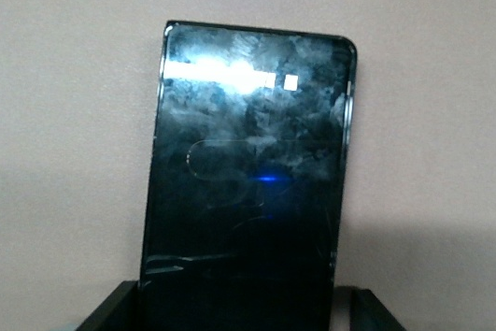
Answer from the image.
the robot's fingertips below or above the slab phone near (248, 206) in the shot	below
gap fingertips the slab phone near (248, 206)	5.6 centimetres
